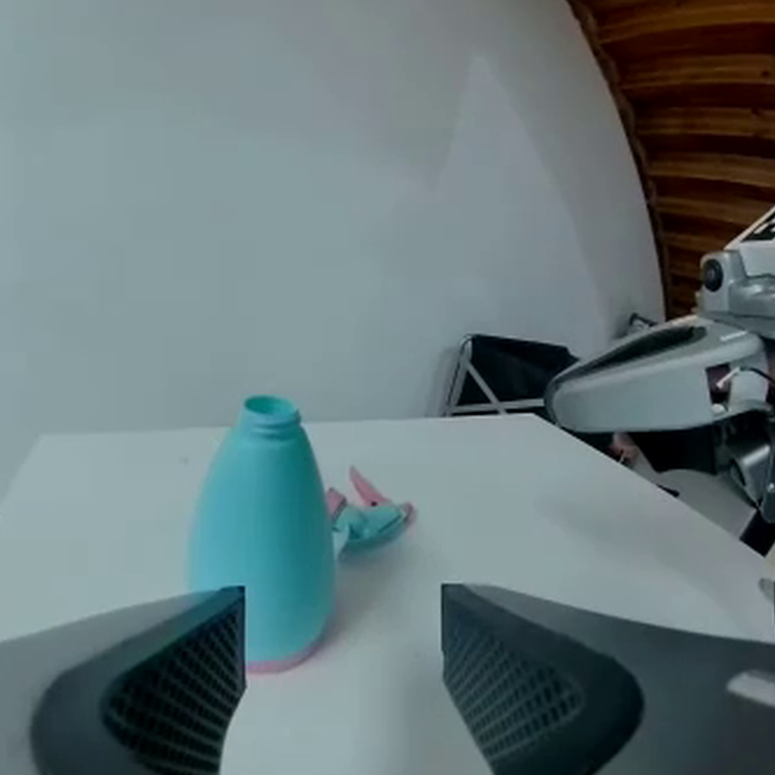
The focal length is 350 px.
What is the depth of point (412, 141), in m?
0.97
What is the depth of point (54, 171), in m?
0.63
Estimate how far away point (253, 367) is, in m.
1.09
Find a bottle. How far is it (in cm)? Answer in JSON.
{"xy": [260, 531], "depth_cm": 13.6}
